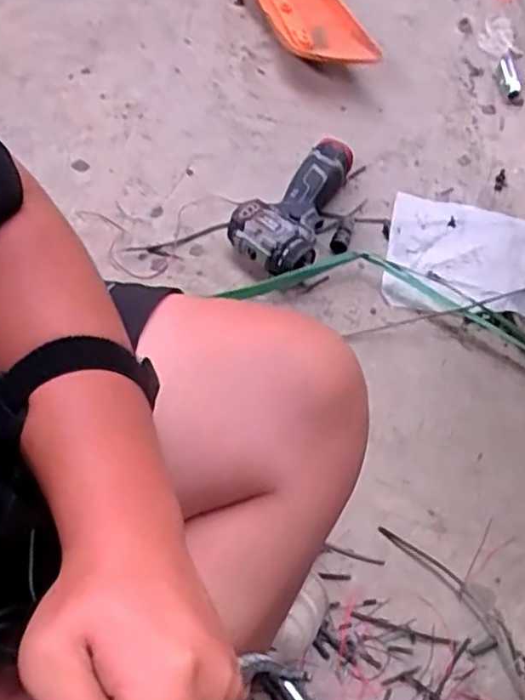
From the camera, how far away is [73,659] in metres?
0.230

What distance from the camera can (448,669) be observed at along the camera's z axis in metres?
0.586

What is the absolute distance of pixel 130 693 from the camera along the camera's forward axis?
0.733 feet

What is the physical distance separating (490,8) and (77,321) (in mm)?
925

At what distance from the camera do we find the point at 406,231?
2.713 ft

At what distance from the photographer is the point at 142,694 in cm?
22.3

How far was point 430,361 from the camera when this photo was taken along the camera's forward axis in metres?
0.756

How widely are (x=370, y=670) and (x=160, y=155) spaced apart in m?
0.655

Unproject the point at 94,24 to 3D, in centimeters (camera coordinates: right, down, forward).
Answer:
(-24.1, -46.6, 101.8)

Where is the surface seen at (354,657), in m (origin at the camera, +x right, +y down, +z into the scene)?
(0.084, 0.282, 0.592)

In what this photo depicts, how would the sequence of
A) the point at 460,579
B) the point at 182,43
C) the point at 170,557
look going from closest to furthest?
the point at 170,557 → the point at 460,579 → the point at 182,43

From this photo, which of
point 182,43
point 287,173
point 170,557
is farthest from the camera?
point 182,43

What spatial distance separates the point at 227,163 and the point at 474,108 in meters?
0.349

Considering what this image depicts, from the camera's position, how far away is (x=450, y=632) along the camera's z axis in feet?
1.974

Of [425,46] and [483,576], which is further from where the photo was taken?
[425,46]

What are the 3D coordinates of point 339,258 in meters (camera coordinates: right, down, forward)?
(0.090, -0.105, 0.786)

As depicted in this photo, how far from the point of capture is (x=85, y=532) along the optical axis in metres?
0.288

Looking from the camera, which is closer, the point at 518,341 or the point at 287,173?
the point at 518,341

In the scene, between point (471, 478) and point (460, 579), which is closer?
point (460, 579)

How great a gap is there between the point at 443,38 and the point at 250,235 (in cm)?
45.3

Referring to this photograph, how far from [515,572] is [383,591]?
13.5 cm

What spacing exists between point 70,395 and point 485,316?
557 millimetres

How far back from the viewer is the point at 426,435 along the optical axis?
2.327 feet
